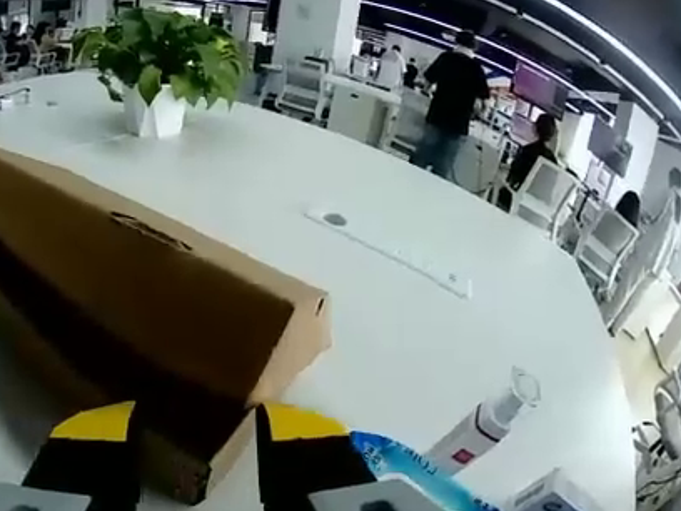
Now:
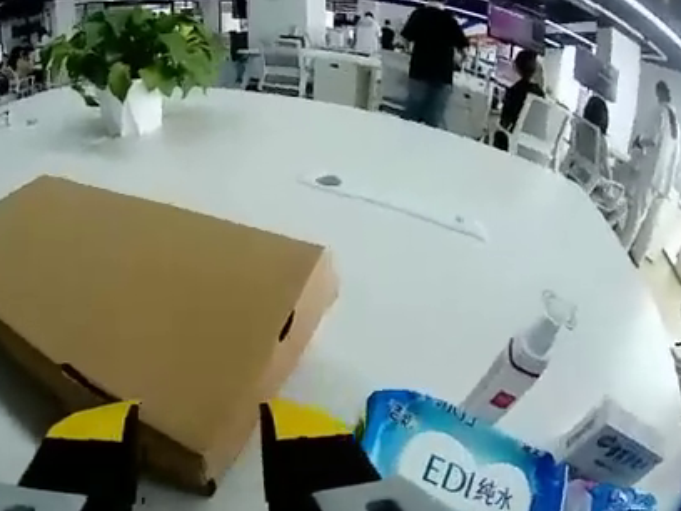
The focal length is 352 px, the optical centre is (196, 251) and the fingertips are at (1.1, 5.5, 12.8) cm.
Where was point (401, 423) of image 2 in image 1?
[372, 462]
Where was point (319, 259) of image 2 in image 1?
[318, 304]
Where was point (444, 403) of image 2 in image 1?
[411, 451]
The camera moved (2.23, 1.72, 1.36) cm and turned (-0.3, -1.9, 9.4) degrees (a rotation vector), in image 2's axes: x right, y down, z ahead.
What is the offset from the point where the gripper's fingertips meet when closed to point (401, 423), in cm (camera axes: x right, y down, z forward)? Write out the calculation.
Match in image 1: (372, 462)
Lens distortion: too large to triangulate
Depth ≈ 16.1 cm
Right of the camera ≈ 11.9 cm
Down from the camera ≈ 10.0 cm
From the fingertips = (right, down, depth) - fingertips = (11.9, 10.0, 16.1) - (1.1, 5.5, 12.8) = (10.8, 4.5, 3.3) cm
Between the fingers? no
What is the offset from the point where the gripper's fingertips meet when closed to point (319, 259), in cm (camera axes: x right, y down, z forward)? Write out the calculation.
Match in image 1: (318, 304)
Lens distortion: too large to triangulate
Depth ≈ 20.2 cm
Right of the camera ≈ 7.4 cm
Down from the camera ≈ 0.5 cm
From the fingertips = (right, down, depth) - fingertips = (7.4, 0.5, 20.2) - (1.1, 5.5, 12.8) = (6.3, -5.0, 7.4) cm
Between the fingers? no
